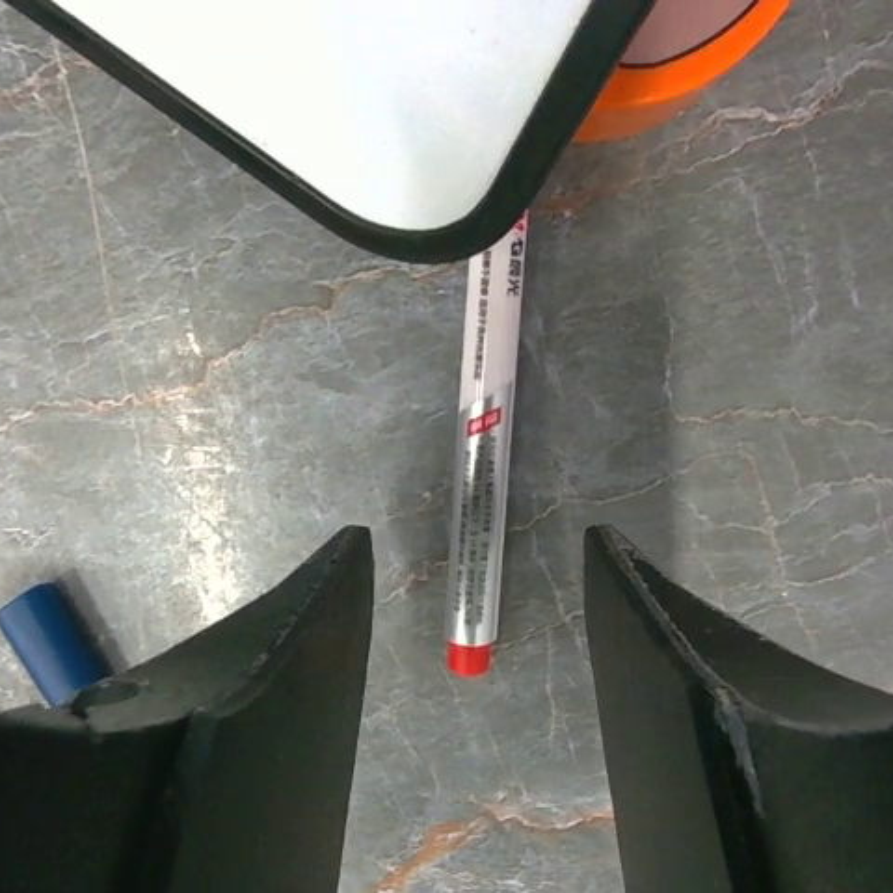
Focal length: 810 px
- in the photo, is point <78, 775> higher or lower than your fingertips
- Lower
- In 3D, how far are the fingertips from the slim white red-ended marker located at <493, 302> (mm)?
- 44 millimetres
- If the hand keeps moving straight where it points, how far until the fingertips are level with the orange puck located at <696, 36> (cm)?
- 3.8 centimetres
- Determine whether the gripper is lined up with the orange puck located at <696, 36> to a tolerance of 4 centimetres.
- No
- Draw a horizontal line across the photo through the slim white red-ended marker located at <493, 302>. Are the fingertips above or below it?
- Below
